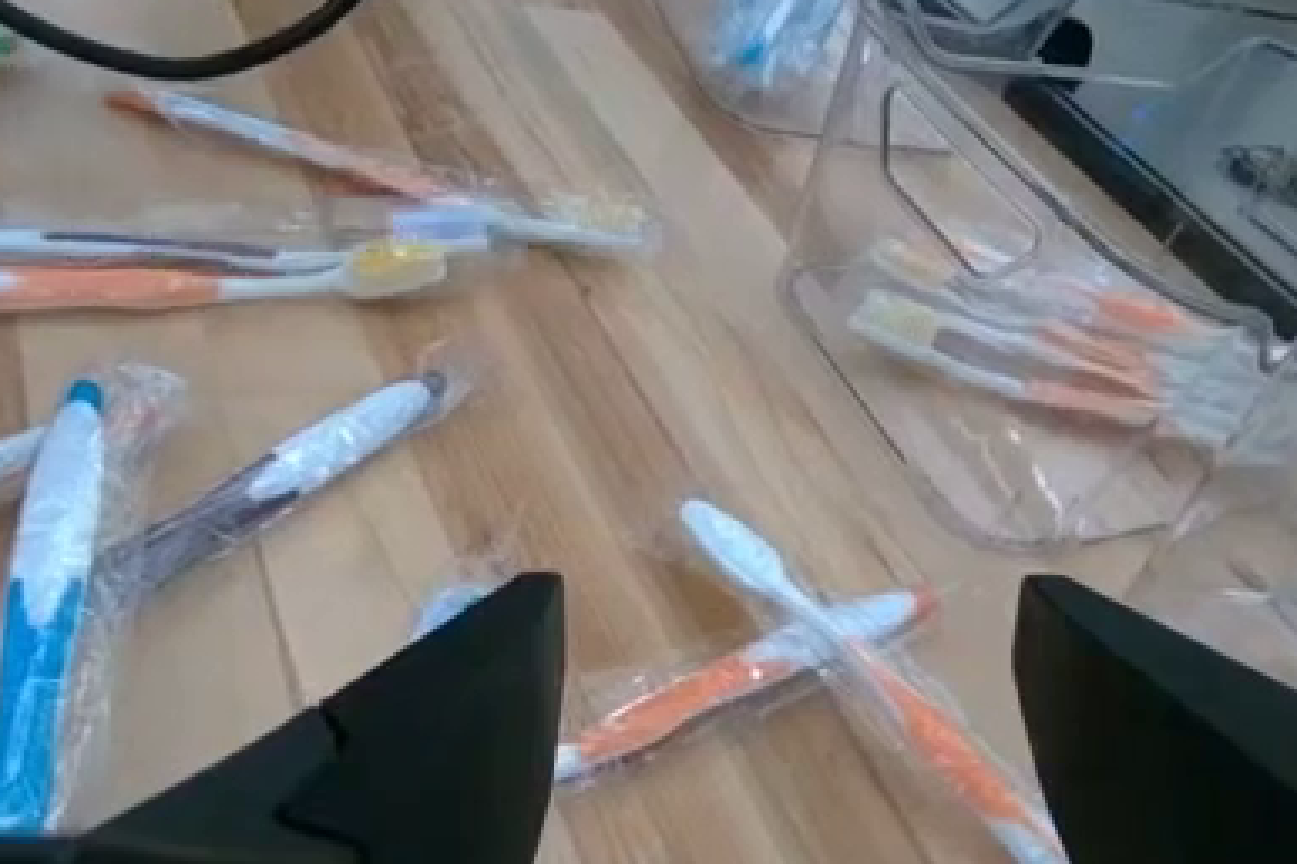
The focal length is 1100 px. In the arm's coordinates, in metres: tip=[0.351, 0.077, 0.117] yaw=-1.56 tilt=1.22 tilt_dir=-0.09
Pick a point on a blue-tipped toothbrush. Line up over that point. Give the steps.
Blue-tipped toothbrush: pixel (58, 522)
Spot straight below the gripper: below the image
Offset right in the image ≈ -0.113 m
Offset up in the image ≈ 0.082 m
Image right, in the arm's axes = (cos(yaw), sin(yaw)) = (cos(-1.56), sin(-1.56)) = (0.011, -1.000)
Image up, in the arm's axes = (-sin(yaw), cos(yaw)) = (1.000, 0.011)
Move = offset right × image right + offset up × image up = -0.113 × (0.011, -1.000) + 0.082 × (1.000, 0.011) = (0.081, 0.114) m
New position = tip + move = (0.351, 0.077) + (0.081, 0.114) = (0.432, 0.191) m
Distance to move = √(0.081² + 0.114²) = 0.140 m
Already lined up (within 0.02 m)? 0.140 ≥ 0.02, so no
